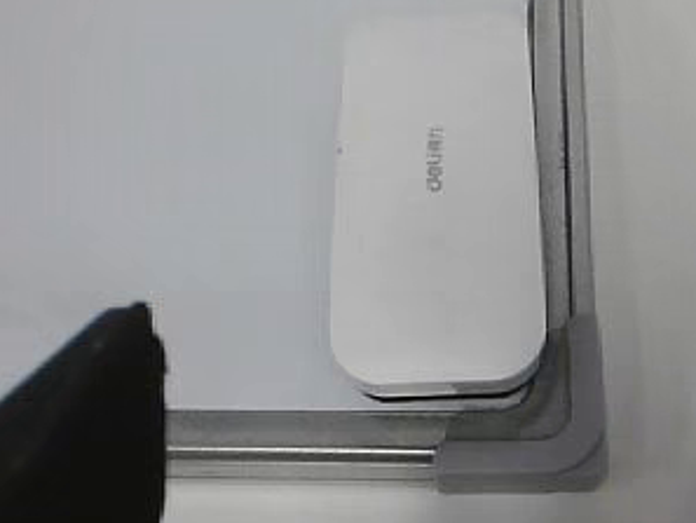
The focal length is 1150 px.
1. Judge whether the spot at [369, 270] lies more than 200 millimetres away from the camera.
yes
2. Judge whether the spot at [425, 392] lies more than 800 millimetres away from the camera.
no
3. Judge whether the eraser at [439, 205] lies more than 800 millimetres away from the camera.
no
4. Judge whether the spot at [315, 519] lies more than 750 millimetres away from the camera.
no
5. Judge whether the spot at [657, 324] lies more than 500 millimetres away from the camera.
no
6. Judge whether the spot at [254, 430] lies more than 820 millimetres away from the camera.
no
